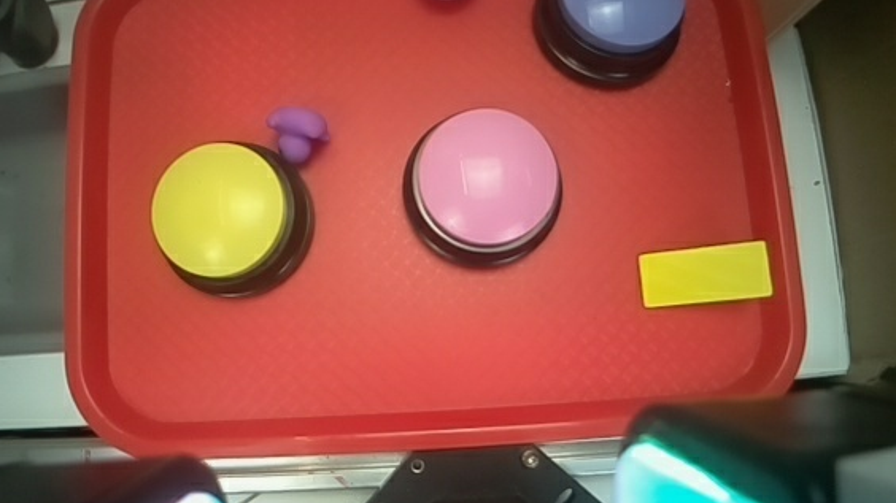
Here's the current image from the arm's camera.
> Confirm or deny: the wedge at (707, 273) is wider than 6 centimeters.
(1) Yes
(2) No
2
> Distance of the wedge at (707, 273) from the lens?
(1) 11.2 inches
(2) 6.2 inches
1
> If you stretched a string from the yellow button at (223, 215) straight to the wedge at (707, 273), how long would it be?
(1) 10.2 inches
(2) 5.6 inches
1
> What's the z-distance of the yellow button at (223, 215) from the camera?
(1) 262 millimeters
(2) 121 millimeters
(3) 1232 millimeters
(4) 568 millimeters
1
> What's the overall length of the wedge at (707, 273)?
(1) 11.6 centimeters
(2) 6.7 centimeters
2
